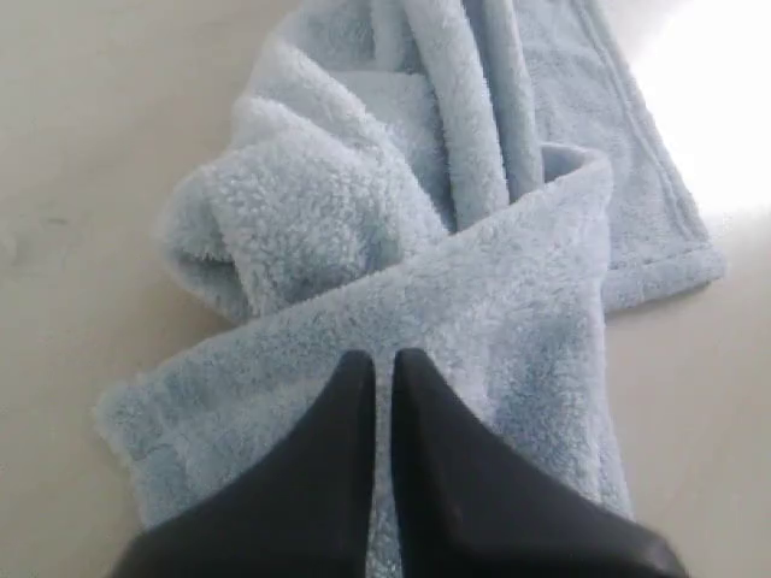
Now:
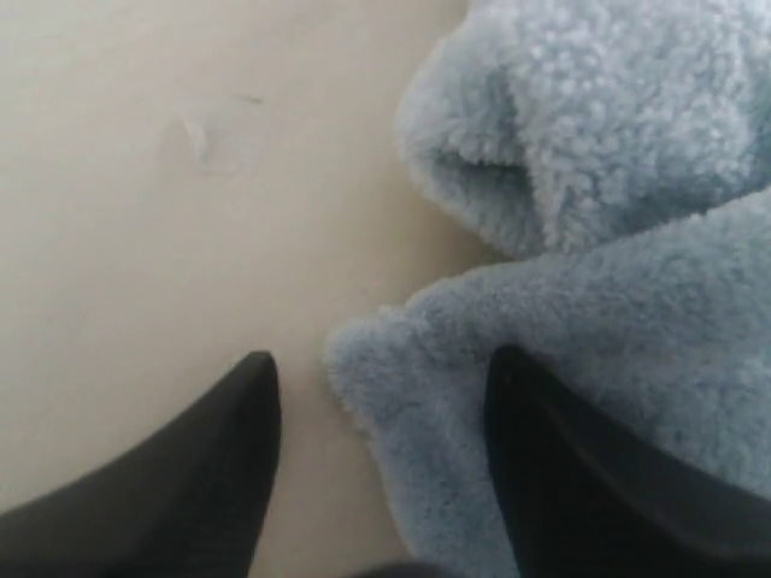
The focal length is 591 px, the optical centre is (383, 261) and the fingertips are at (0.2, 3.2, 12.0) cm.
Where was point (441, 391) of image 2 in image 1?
[182, 435]
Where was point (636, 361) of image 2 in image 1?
[306, 384]
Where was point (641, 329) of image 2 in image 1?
[305, 361]
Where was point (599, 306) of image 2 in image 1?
[281, 349]
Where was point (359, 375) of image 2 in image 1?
[117, 426]
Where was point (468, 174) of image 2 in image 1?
[206, 269]
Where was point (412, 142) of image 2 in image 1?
[161, 246]
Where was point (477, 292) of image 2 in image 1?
[204, 355]
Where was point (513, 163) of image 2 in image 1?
[228, 259]
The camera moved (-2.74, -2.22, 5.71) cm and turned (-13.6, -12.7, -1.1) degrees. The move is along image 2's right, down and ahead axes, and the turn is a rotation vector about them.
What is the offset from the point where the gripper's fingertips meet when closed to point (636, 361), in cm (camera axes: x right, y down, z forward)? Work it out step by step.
In image 1: (306, 384)
Lens distortion: small
Without the rotation = (306, 384) rotated by (13.6, 12.7, 1.1) degrees = (437, 241)
Disparity in x = 437 - 636 = -199 px
Pixels from centre = 437 - 383 = 54 px
Depth = (focal length · move right - pixels from centre · move ahead) / disparity = (591 · (-2.74) - 54 · 5.71) / (-199) = (-1619.34 - 308.34) / (-199) = -1927.68 / (-199) = 9.7 cm
Right of the camera = (x - centre x) · depth / focal length = (636 - 383) · 9.7 / 591 = 4.2 cm
Down from the camera = (y - centre y) · depth / focal length = (361 - 261) · 9.7 / 591 = 1.6 cm
Offset = (right, down, depth) - fingertips = (4.2, 1.6, 9.7) - (0.2, 3.2, 12.0) = (4.0, -1.6, -2.3) cm
Between the fingers? no
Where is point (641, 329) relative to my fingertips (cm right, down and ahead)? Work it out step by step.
In image 1: (305, 361)
Lens distortion: small
Without the rotation = (305, 361) rotated by (13.6, 12.7, 1.1) degrees = (437, 219)
Disparity in x = 437 - 641 = -204 px
Pixels from centre = 437 - 383 = 54 px
Depth = (focal length · move right - pixels from centre · move ahead) / disparity = (591 · (-2.74) - 54 · 5.71) / (-204) = (-1619.34 - 308.34) / (-204) = -1927.68 / (-204) = 9.4 cm
Right of the camera = (x - centre x) · depth / focal length = (641 - 383) · 9.4 / 591 = 4.1 cm
Down from the camera = (y - centre y) · depth / focal length = (329 - 261) · 9.4 / 591 = 1.1 cm
Offset = (right, down, depth) - fingertips = (4.1, 1.1, 9.4) - (0.2, 3.2, 12.0) = (3.9, -2.1, -2.6) cm
Between the fingers? no
